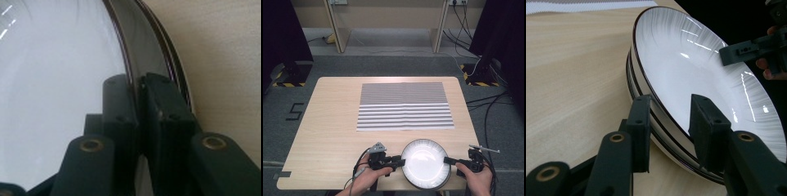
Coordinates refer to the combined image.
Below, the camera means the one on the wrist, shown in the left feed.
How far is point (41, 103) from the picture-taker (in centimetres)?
19.3

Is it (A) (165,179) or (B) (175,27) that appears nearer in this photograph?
(A) (165,179)

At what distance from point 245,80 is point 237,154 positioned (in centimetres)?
6.9

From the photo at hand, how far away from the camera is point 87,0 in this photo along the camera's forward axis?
0.525ft

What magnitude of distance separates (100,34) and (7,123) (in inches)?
3.96

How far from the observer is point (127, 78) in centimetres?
9.6

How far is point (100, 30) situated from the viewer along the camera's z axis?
6.33 inches

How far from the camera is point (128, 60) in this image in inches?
3.75

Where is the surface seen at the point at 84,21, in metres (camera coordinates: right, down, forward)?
(-0.027, -0.045, 0.168)

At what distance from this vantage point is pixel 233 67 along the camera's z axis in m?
0.132

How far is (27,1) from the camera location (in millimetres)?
185

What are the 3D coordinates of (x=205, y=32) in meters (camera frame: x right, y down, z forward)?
(0.037, -0.032, 0.143)

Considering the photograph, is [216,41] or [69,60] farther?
[69,60]

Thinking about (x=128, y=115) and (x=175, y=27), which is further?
(x=175, y=27)

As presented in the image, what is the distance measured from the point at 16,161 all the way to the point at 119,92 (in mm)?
141

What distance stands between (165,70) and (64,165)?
0.188 ft

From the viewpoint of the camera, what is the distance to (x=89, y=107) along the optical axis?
169 millimetres
